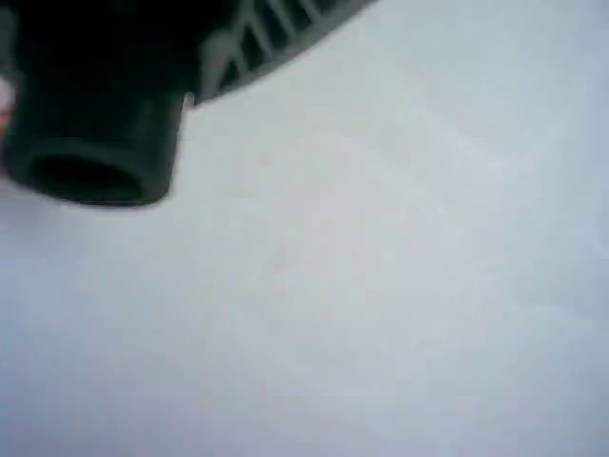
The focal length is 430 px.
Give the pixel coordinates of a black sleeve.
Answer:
[90,133]

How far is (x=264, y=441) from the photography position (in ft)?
0.82

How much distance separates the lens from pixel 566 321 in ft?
0.80

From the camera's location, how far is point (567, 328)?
244mm

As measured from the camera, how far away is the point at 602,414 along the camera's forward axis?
24.5 cm

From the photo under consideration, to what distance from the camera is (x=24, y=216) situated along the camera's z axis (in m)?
0.25

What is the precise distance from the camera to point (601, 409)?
245 mm

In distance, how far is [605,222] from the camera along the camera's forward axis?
241 mm
